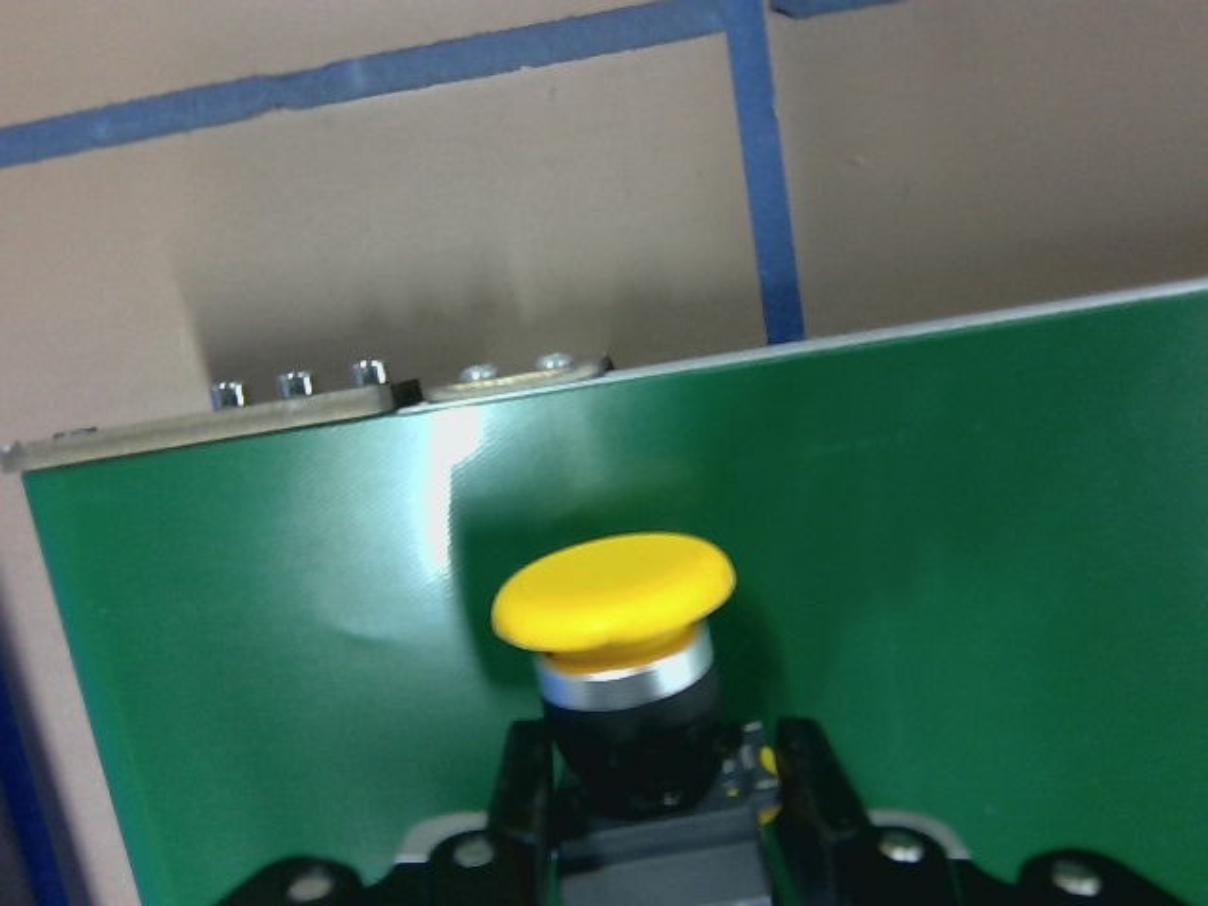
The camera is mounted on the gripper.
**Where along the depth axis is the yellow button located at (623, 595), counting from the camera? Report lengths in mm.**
137 mm.

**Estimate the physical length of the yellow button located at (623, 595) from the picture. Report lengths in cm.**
4.1 cm.

